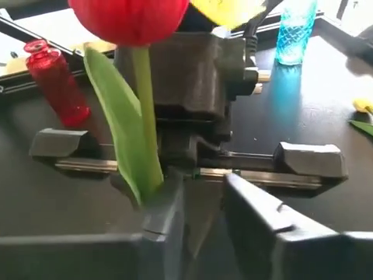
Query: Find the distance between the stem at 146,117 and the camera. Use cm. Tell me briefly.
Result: 8.3 centimeters from the camera.
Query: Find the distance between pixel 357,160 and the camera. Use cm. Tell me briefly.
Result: 32.6 centimeters from the camera.
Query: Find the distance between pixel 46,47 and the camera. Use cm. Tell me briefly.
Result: 35.1 centimeters from the camera.
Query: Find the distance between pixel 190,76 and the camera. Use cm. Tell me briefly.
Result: 10.0 centimeters from the camera.
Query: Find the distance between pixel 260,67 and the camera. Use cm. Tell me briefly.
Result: 48.3 centimeters from the camera.
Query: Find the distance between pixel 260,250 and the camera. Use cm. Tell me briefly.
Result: 6.9 centimeters from the camera.
